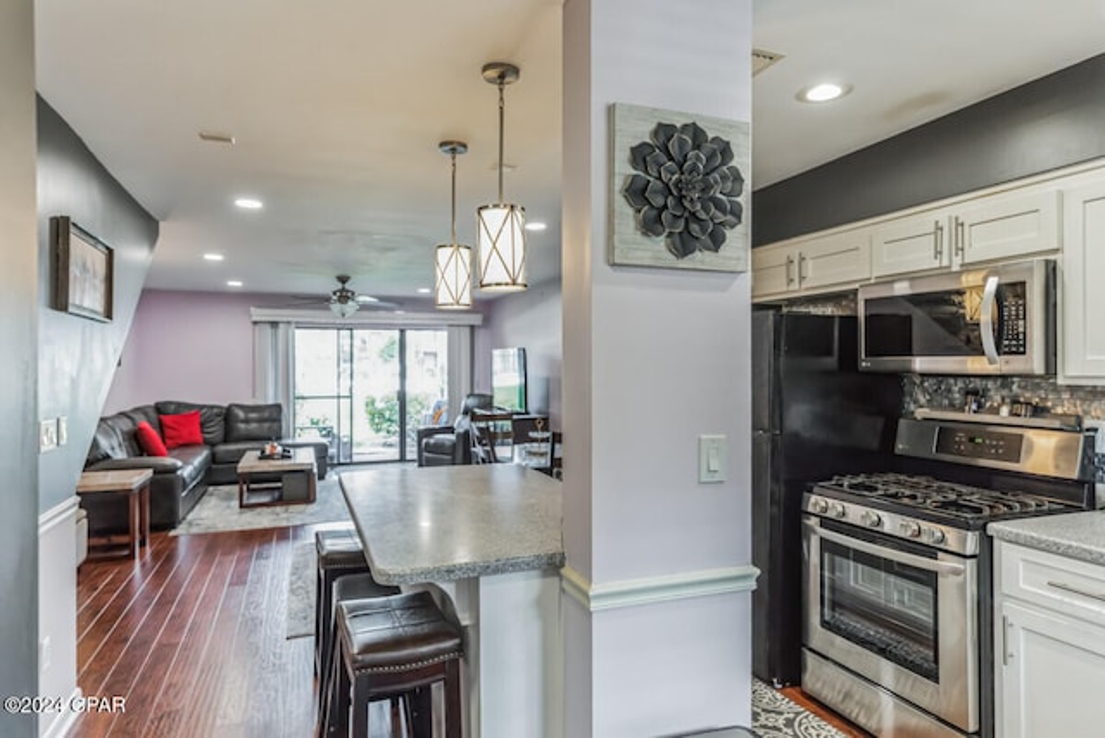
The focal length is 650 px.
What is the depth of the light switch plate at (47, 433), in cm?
243.4
